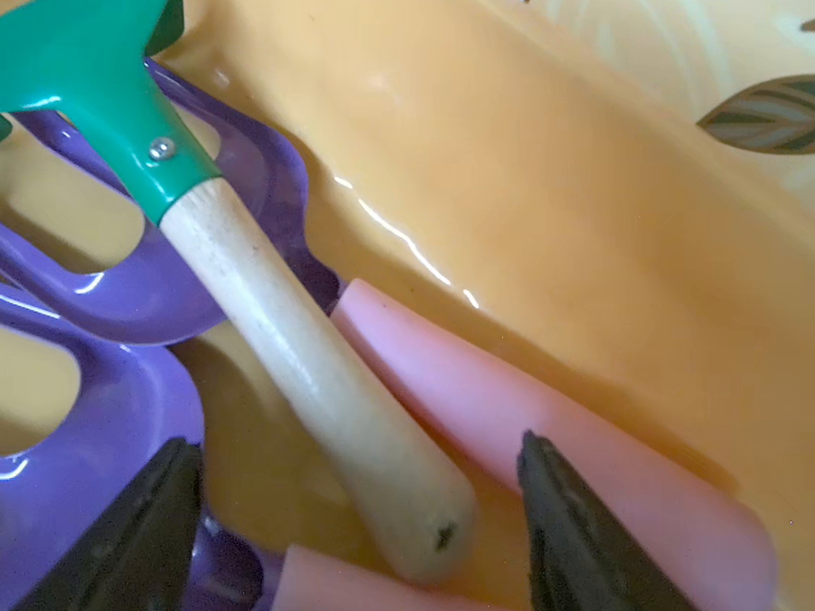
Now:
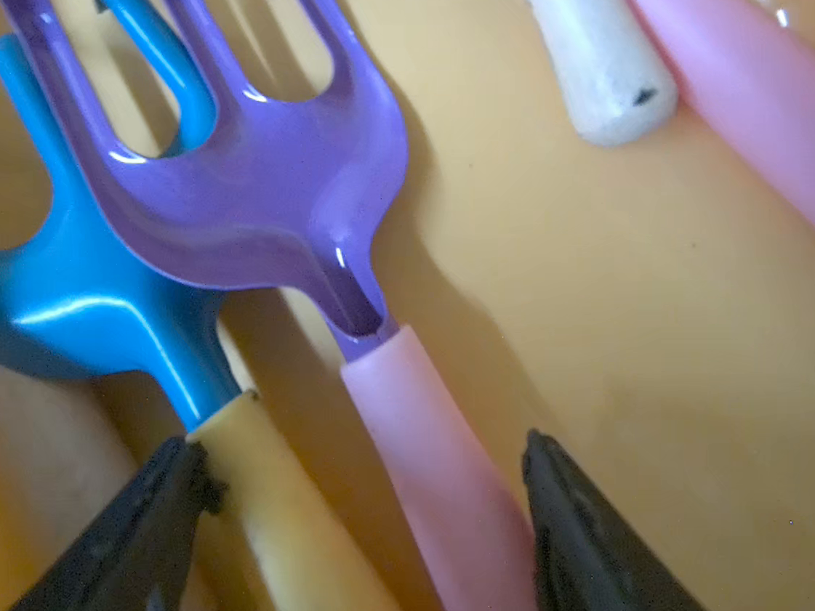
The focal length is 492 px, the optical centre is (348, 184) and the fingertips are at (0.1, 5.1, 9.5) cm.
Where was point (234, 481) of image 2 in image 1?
out of view
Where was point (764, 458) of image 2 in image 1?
out of view
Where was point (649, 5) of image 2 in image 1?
[425, 392]
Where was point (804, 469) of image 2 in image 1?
out of view
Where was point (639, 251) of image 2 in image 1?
out of view
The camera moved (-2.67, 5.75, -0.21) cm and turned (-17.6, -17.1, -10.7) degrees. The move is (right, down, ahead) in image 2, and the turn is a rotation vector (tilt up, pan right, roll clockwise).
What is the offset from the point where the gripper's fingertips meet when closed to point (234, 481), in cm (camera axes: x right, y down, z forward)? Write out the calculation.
Match in image 1: out of view, so can't triangulate
Estimated depth ~ 8.6 cm
Right of the camera ~ -2.0 cm
Down from the camera ~ 4.9 cm
Offset = (right, down, depth) - fingertips = (-2.0, 4.9, 8.6) - (0.1, 5.1, 9.5) = (-2.1, -0.2, -0.9) cm
Is that point where the fingertips would close? maybe
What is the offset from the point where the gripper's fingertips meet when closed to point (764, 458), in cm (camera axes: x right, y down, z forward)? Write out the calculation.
Match in image 1: out of view, so can't triangulate
Estimated depth ~ 10.8 cm
Right of the camera ~ 9.2 cm
Down from the camera ~ 5.6 cm
Offset = (right, down, depth) - fingertips = (9.2, 5.6, 10.8) - (0.1, 5.1, 9.5) = (9.1, 0.5, 1.3) cm
Is that point where the fingertips would close? no
